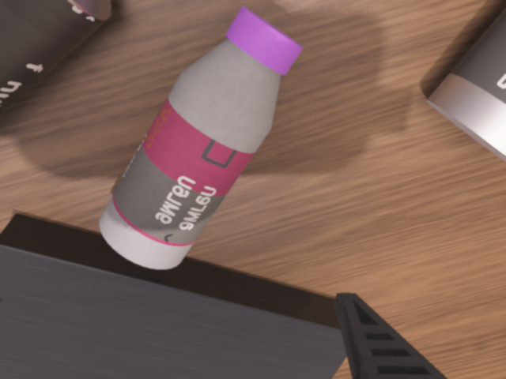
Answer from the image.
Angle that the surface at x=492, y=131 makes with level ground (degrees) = 32
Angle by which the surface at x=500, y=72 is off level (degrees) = 60
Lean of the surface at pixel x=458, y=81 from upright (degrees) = 2
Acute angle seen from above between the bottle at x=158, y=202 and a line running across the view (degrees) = 57
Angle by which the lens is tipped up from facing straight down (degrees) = 28
